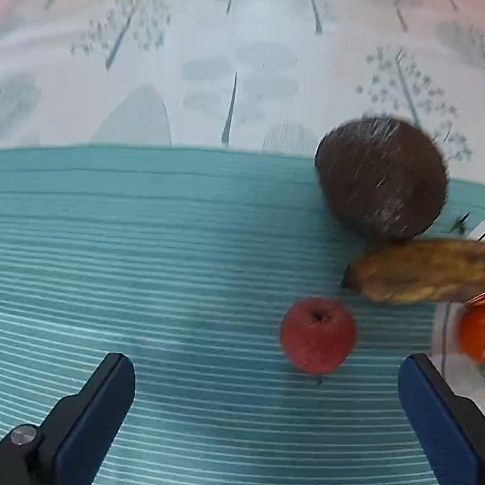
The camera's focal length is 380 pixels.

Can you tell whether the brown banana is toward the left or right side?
Right.

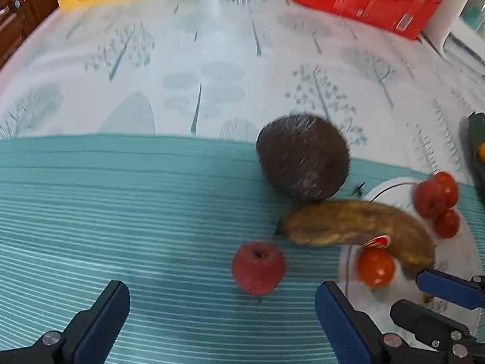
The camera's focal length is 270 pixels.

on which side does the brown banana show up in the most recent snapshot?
Right.

